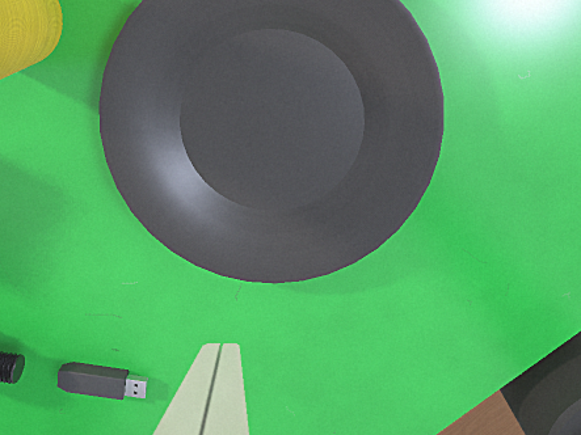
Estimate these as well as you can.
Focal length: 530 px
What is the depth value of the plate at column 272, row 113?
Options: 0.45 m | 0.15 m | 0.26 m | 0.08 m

0.26 m

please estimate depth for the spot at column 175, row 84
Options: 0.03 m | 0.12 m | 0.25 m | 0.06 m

0.25 m

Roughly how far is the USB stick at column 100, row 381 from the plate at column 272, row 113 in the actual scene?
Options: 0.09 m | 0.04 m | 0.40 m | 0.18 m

0.18 m

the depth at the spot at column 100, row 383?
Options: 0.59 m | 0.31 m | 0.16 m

0.31 m

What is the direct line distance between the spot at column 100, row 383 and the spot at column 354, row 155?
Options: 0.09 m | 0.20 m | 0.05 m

0.20 m

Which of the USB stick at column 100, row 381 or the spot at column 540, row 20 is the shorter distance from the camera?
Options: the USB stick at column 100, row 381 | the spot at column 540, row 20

the spot at column 540, row 20

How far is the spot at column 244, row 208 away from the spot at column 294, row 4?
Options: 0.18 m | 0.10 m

0.10 m

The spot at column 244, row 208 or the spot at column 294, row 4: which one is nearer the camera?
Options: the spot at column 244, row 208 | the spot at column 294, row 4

the spot at column 294, row 4

